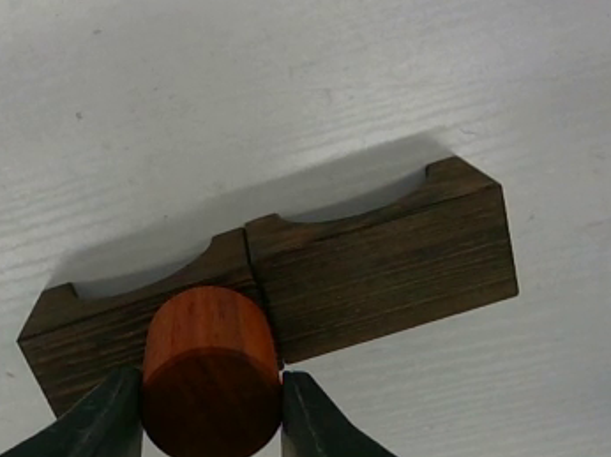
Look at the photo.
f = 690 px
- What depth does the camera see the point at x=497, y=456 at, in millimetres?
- 230mm
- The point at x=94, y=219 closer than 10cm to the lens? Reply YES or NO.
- NO
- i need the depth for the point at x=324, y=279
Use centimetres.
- 16.5cm
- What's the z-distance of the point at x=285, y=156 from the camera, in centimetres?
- 18.8cm
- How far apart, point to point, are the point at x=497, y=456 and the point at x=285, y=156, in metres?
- 0.125m
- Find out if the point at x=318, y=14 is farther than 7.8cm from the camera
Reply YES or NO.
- YES
